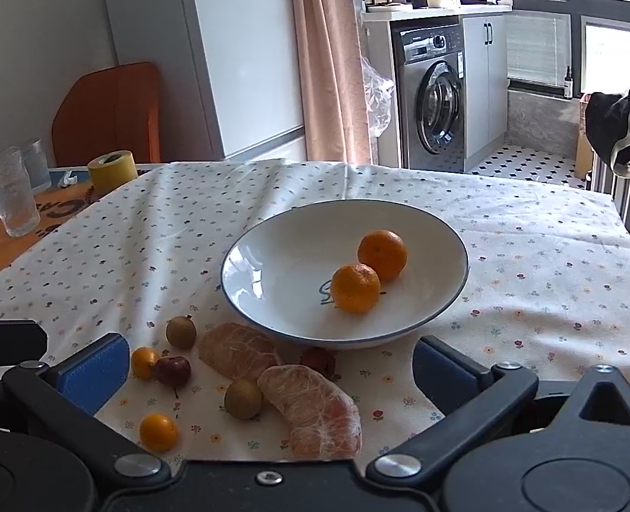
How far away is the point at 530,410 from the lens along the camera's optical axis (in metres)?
0.082

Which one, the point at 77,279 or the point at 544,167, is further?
the point at 544,167

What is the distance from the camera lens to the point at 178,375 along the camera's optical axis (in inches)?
11.91

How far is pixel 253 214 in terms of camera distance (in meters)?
0.527

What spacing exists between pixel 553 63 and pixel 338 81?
1.887m

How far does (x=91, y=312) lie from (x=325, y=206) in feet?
0.853

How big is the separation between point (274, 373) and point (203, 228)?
0.282m

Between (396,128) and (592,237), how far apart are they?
4.689ft

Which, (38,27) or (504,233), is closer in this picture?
(504,233)

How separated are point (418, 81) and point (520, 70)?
1.267 metres

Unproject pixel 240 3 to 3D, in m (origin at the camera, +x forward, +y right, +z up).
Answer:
(1.071, -0.194, 0.698)

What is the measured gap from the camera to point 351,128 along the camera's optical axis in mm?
1454

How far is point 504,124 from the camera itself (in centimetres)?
259.9

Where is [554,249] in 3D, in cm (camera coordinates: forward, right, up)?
(40.1, 24.3, 0.3)

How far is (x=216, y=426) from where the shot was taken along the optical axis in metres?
0.274

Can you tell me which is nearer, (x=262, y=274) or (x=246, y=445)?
(x=246, y=445)

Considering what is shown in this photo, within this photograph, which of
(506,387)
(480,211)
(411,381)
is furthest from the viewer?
(480,211)

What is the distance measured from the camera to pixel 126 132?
46.78 inches

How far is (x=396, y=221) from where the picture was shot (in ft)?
1.409

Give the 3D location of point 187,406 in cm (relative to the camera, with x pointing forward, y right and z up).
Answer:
(29.2, -8.8, -10.8)

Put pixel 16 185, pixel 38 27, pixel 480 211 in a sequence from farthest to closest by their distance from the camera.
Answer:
pixel 38 27 → pixel 16 185 → pixel 480 211

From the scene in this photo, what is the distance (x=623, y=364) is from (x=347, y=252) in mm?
275

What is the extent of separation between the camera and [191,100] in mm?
1159
